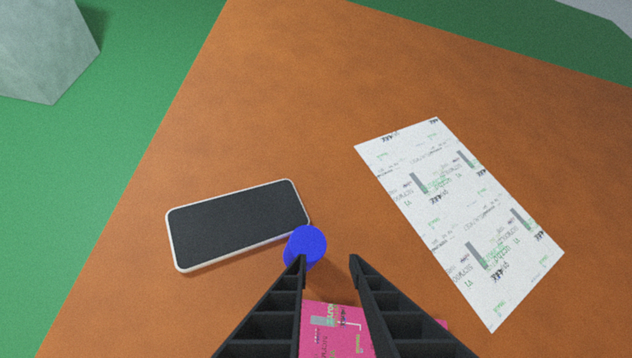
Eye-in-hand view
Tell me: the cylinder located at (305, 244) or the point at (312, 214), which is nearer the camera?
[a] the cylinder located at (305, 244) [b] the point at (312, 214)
a
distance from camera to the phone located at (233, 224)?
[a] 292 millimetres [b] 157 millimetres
a
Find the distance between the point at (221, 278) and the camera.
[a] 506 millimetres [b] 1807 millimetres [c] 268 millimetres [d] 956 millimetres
c
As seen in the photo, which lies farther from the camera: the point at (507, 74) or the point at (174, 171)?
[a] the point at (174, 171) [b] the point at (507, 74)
b
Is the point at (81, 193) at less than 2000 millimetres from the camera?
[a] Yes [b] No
a
